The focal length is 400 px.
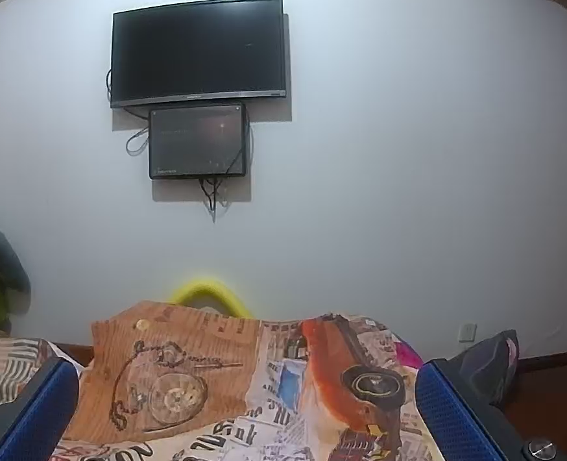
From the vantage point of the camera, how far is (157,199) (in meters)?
1.635

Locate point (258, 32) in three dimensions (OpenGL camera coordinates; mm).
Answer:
(-85, 803, -1481)

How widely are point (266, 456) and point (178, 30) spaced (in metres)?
1.551

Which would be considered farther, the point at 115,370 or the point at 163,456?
the point at 115,370

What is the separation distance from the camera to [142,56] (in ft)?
4.852

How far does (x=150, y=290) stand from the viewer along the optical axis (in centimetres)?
169.0

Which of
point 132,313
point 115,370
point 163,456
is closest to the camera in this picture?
point 163,456

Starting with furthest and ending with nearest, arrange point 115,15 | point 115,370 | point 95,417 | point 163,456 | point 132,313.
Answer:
point 115,15, point 132,313, point 115,370, point 95,417, point 163,456

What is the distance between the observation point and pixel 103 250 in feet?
5.443

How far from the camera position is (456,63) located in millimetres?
1568

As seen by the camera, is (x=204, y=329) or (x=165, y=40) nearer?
(x=204, y=329)

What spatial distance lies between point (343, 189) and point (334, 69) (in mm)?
509

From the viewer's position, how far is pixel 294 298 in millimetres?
1707

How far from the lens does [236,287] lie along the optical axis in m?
1.695

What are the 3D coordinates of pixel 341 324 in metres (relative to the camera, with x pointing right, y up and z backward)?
(0.152, -0.240, -1.004)

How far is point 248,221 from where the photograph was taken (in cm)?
165.6

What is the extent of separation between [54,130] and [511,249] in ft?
7.215

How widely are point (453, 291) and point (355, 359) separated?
3.341 feet

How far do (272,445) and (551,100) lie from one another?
197.0 cm

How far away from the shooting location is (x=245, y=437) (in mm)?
580

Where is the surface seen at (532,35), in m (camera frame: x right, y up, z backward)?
(1.263, 0.974, -1.542)

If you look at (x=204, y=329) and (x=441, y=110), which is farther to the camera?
(x=441, y=110)

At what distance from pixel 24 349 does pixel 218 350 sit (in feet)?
2.343
